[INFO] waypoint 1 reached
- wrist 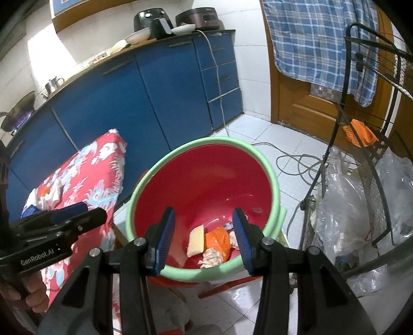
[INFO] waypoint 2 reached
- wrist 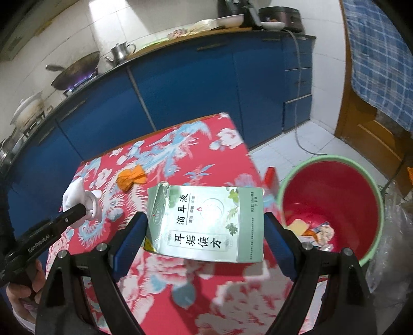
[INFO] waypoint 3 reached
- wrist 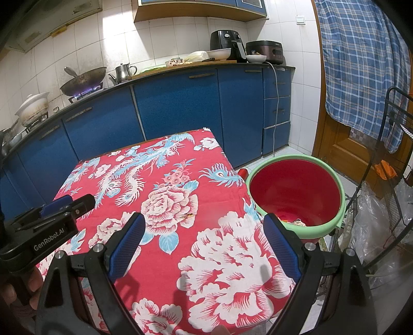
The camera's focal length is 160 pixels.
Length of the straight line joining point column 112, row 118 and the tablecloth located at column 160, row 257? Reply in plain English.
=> Estimated: 681 mm.
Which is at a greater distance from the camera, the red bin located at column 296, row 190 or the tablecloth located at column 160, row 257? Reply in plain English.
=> The red bin is the farther one.
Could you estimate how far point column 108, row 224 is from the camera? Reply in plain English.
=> I'd estimate 247 mm.
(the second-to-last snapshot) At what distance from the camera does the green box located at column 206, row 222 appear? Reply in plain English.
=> It's about 105 mm away.
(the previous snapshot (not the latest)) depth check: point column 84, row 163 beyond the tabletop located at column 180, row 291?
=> yep
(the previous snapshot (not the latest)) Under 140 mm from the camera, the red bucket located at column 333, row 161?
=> nope
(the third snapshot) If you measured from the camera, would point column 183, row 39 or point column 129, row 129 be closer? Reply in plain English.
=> I'd say point column 129, row 129.
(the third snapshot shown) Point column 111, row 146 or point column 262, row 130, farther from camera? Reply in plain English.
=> Point column 262, row 130, I'd say.
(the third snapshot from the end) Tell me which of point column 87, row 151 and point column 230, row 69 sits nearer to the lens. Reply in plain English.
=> Point column 87, row 151 sits closer.
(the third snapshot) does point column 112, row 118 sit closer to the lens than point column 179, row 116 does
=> yep
